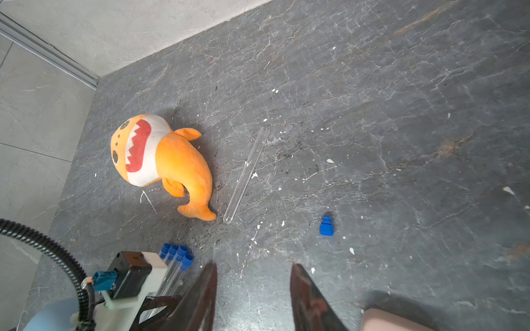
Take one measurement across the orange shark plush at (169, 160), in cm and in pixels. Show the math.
Real size: about 18.4 cm
Edges: (117, 129), (211, 185)
Size in pixels = sqrt((211 - 117)^2 + (185 - 129)^2) = 109 px
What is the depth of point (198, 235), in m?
0.303
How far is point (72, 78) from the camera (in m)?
0.609
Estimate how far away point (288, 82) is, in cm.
31.1
